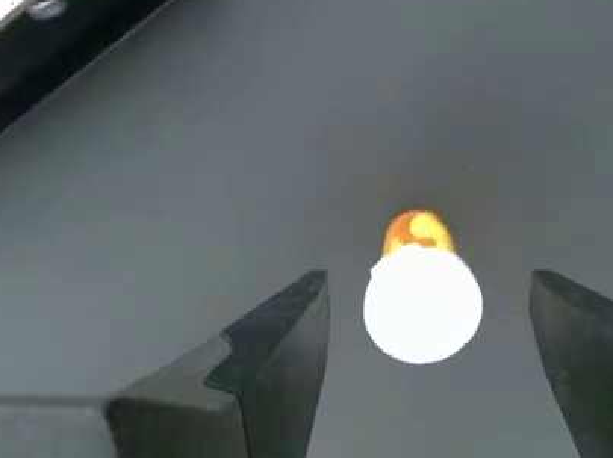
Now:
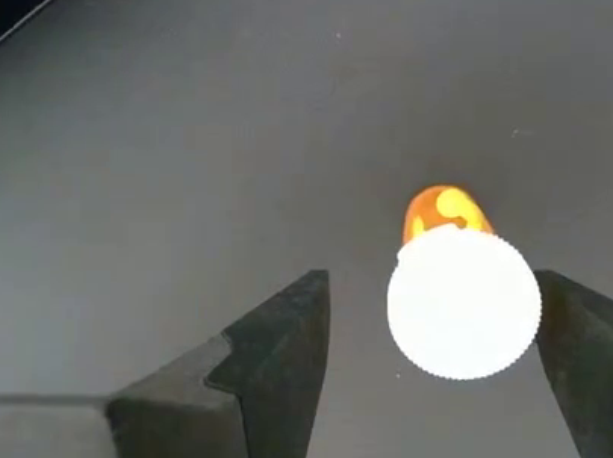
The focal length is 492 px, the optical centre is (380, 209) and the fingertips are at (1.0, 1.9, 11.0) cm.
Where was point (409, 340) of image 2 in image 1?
[383, 338]
